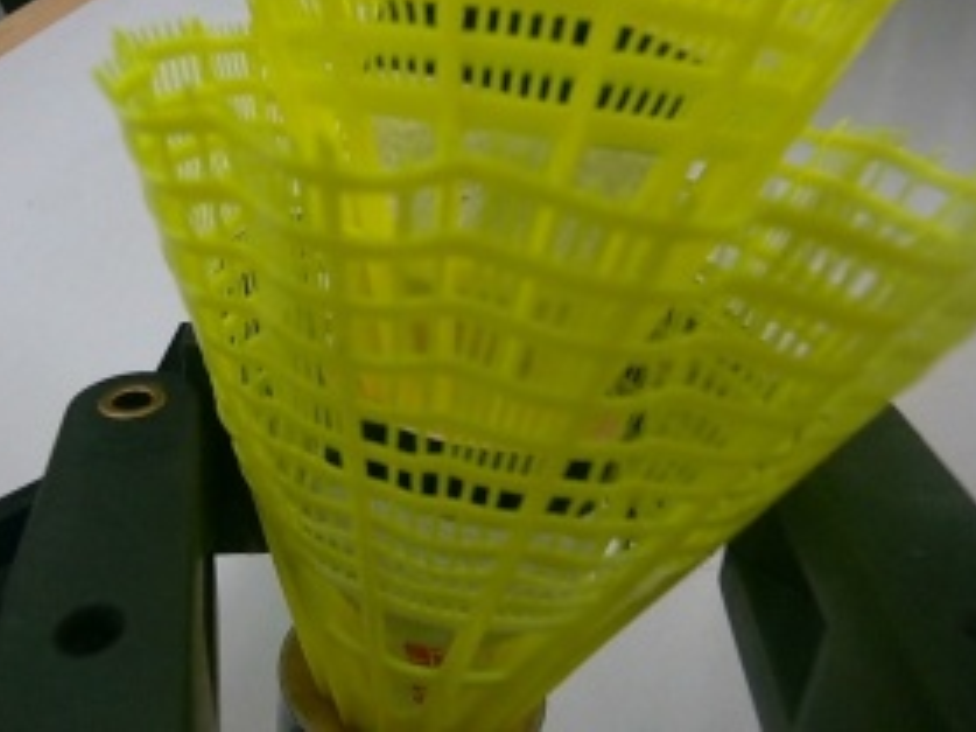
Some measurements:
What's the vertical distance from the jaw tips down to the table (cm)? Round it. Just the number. 7
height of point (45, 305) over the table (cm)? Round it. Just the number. 0
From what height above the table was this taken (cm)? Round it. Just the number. 15
